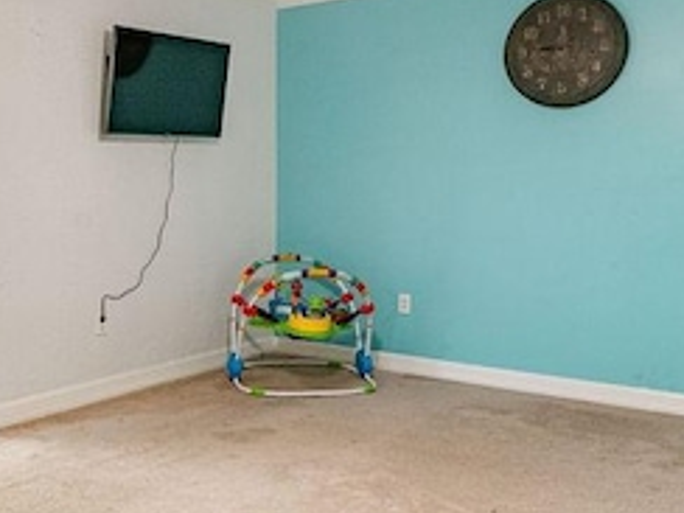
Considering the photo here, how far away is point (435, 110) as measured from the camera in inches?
211

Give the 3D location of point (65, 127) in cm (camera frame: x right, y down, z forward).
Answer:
(-137, -64, 437)

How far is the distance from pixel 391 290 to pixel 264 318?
2.79 feet

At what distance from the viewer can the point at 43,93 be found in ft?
13.9

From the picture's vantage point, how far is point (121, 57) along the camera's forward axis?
14.9ft

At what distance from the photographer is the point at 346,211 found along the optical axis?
569cm

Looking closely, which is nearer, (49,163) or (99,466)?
(99,466)

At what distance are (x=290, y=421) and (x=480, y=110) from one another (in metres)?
2.05

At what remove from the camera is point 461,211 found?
533cm

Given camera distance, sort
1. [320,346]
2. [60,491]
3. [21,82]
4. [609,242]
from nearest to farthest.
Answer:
[60,491]
[21,82]
[609,242]
[320,346]

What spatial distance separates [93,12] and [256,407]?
2166mm

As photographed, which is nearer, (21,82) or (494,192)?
(21,82)

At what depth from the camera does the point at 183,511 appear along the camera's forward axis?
10.3 ft

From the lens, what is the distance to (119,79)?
4.53 meters

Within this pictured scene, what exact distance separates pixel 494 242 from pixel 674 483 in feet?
5.96

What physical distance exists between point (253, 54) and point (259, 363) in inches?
75.3

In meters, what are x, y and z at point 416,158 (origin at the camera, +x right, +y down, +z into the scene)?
(0.39, -0.57, 5.45)

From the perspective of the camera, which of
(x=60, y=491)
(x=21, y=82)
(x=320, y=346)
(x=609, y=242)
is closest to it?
(x=60, y=491)

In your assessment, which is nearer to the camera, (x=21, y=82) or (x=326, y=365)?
(x=21, y=82)

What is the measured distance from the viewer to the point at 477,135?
525 centimetres

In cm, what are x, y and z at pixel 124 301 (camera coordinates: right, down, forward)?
(-117, 24, 480)

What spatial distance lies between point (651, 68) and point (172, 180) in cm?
248

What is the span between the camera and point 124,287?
15.7 feet
